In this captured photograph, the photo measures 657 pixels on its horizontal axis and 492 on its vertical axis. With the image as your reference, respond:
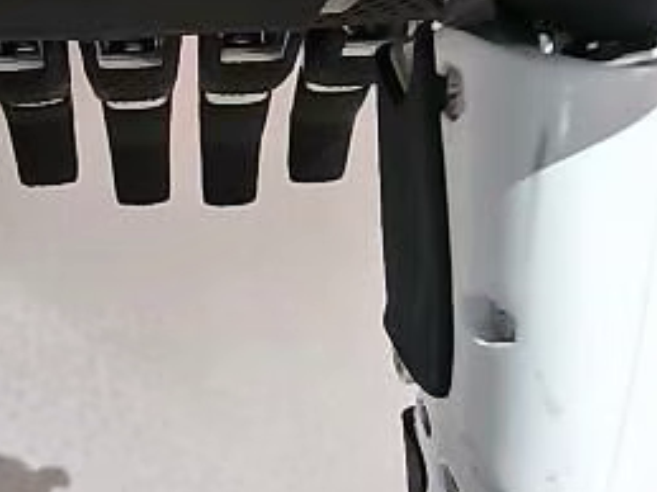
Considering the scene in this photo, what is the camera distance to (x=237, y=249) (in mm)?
813

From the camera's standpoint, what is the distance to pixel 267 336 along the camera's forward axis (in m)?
0.78

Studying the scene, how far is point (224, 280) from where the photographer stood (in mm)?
786

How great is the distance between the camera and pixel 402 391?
833 mm

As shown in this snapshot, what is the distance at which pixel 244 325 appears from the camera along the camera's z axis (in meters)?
0.77

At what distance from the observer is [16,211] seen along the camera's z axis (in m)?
0.70
